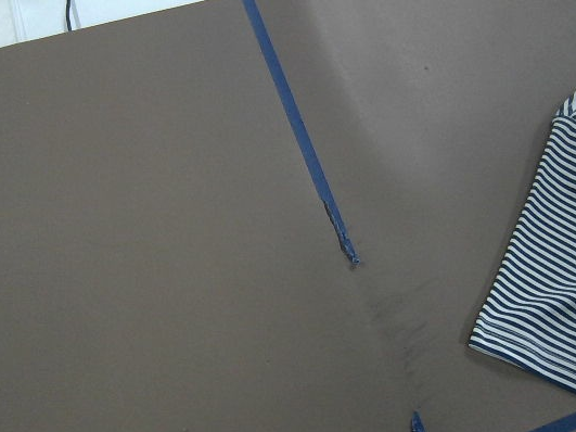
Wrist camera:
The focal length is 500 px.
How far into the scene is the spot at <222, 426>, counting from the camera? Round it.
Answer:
32 centimeters
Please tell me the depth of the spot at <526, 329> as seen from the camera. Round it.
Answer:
36 centimeters
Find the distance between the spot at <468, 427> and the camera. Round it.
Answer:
34 centimeters
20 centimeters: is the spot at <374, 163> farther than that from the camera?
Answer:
yes
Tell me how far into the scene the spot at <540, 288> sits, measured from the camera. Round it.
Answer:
37 centimeters
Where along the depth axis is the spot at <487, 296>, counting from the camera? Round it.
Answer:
37 centimeters
